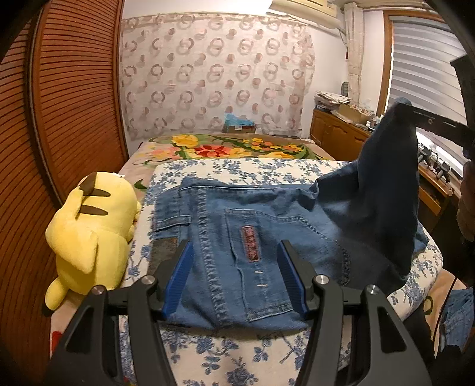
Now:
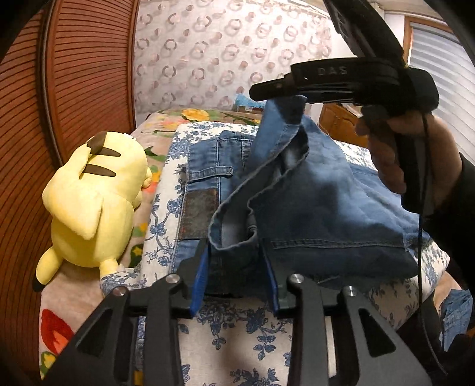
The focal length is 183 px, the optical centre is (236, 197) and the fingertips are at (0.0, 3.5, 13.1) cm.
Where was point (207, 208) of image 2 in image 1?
[168, 254]
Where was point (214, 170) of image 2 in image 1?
[175, 220]
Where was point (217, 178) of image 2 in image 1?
[177, 226]
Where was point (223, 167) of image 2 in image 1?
[182, 216]
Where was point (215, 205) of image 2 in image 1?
[174, 252]
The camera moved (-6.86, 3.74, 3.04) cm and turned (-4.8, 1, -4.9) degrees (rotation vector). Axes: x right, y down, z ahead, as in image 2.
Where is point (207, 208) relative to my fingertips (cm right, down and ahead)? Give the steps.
Match in image 1: (168, 254)
Lens distortion: too large to triangulate
Depth by eye ≈ 19.7 cm
Right of the camera = (x - centre x) × depth / focal length = (207 - 236) × 19.7 / 183 = -3.1 cm
Down from the camera = (y - centre y) × depth / focal length = (208 - 197) × 19.7 / 183 = 1.2 cm
From the fingertips = (right, down, depth) - fingertips = (-3.1, 1.2, 19.7) - (0.0, 3.5, 13.1) = (-3.1, -2.3, 6.6) cm
Is that point where the fingertips would close? no
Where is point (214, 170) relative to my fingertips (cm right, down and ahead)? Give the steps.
Match in image 1: (175, 220)
Lens distortion: too large to triangulate
Depth by eye ≈ 22.8 cm
Right of the camera = (x - centre x) × depth / focal length = (214 - 236) × 22.8 / 183 = -2.7 cm
Down from the camera = (y - centre y) × depth / focal length = (170 - 197) × 22.8 / 183 = -3.4 cm
From the fingertips = (right, down, depth) - fingertips = (-2.7, -3.4, 22.8) - (0.0, 3.5, 13.1) = (-2.7, -6.9, 9.7) cm
Is that point where the fingertips would close? no
